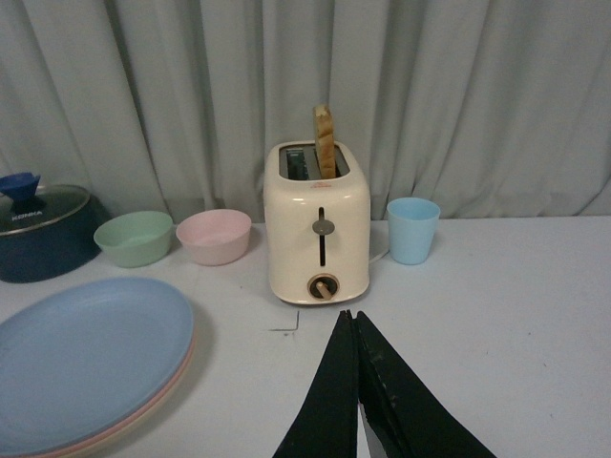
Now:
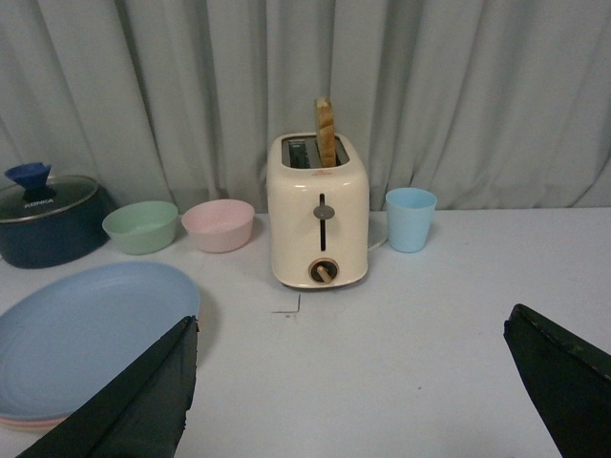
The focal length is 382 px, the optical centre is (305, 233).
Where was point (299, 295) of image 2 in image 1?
[297, 311]
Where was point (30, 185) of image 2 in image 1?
[18, 196]
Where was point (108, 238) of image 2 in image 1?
[99, 250]
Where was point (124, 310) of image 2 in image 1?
[115, 328]
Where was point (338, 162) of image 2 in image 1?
[338, 173]
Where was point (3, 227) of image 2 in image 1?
out of view
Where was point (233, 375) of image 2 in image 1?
[228, 400]
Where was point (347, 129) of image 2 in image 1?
[347, 137]
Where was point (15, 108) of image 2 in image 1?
[3, 116]
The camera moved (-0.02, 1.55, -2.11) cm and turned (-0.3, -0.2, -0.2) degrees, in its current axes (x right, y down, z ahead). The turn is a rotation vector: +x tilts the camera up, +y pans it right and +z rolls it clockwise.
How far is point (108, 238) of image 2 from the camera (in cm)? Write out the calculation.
Same point in image 1: (99, 250)
Lens distortion: small
With the camera's turn undone = (99, 250) rotated by (0.3, 0.2, 0.2) degrees = (101, 247)
Disparity in y = 247 - 238 = 9 px, too small to triangulate
Estimated depth ~ 66.5 cm
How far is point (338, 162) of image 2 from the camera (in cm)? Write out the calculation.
Same point in image 1: (338, 173)
Lens distortion: small
With the camera's turn undone = (338, 173) rotated by (0.3, 0.2, 0.2) degrees = (340, 171)
Disparity in y = 171 - 162 = 9 px, too small to triangulate
Estimated depth ~ 52.5 cm
